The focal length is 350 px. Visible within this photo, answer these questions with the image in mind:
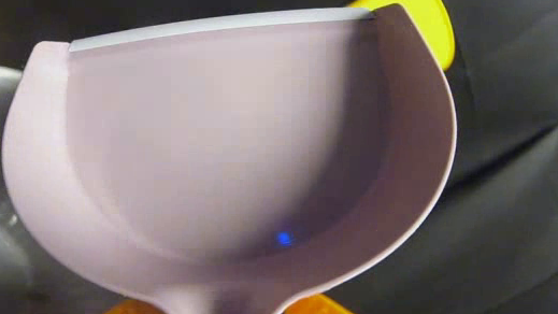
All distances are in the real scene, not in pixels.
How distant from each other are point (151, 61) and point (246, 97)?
0.172 feet

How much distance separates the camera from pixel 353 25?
0.164m

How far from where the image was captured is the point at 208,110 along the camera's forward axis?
0.159m

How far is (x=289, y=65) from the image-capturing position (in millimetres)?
162

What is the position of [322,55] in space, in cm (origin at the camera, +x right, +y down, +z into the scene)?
(2.3, -5.6, 16.3)

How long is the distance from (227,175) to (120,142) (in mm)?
56

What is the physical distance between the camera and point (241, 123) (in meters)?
0.160

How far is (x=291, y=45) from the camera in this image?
0.530 ft

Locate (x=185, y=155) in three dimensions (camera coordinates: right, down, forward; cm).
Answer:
(-4.4, -0.1, 15.7)

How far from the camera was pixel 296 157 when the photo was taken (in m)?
0.161

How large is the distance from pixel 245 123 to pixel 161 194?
0.055 m

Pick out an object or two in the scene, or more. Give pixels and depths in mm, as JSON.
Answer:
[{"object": "dustpan", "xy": [228, 157], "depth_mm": 159}]

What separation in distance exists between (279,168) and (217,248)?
0.051 metres

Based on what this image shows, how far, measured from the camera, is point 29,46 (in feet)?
0.875

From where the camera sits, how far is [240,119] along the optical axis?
0.525 feet
